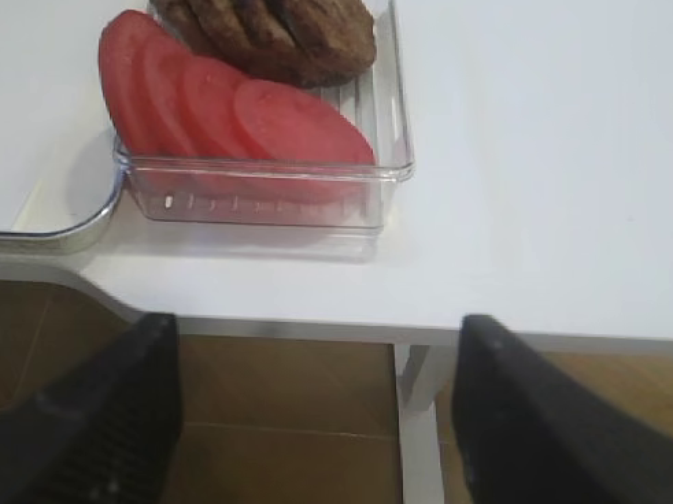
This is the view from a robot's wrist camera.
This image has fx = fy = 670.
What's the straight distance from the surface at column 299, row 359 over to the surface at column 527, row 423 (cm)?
I get 103.1 cm.
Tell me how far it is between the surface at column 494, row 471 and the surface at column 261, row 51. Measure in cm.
Roughly 28.3 cm.
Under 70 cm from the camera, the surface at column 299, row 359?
no
